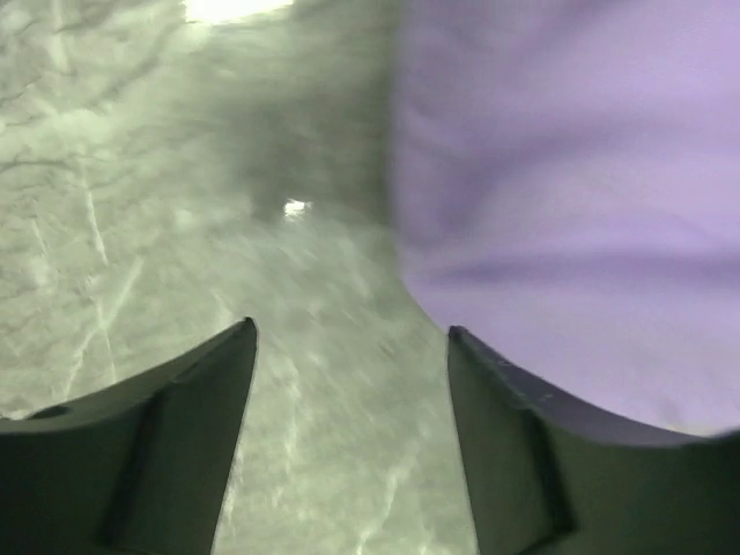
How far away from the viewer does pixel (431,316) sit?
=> 0.208m.
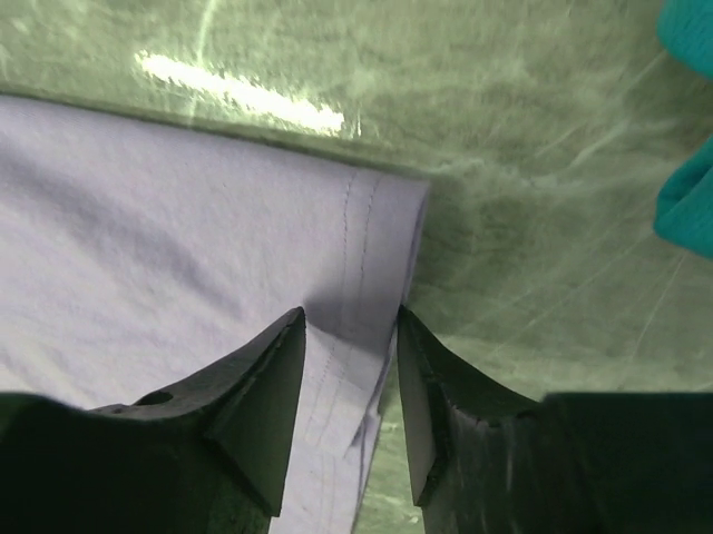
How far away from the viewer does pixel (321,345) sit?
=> 0.166m.
